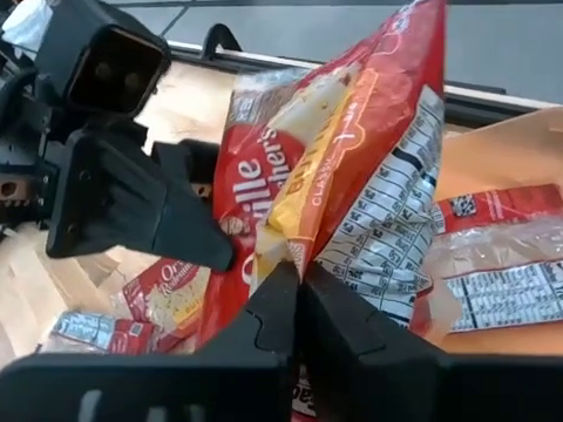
[request] Please report how much more distance separates the camera from the point at 187,349 than from the basket at 537,152.
A) 68mm
B) 38mm
[reply] A)
[request] Tell me the distance from the camera to the point at 446,322.
A) 150mm
B) 91mm
C) 415mm
D) 250mm
[reply] D)
[request] Assess if the point at 303,209 is at a larger distance from the camera than the point at 215,107.
A) Yes
B) No
[reply] B)
[request] Give the range difference of the point at 530,49 relative to the point at 455,216.
A) 2690mm
B) 1253mm
[reply] B)
[request] What's the z-distance of the point at 380,82 from the camera?
A) 302mm
B) 114mm
C) 185mm
D) 493mm
[reply] B)
[request] Distance between the point at 455,216 and the point at 446,322 please
A) 81mm
B) 155mm
[reply] A)
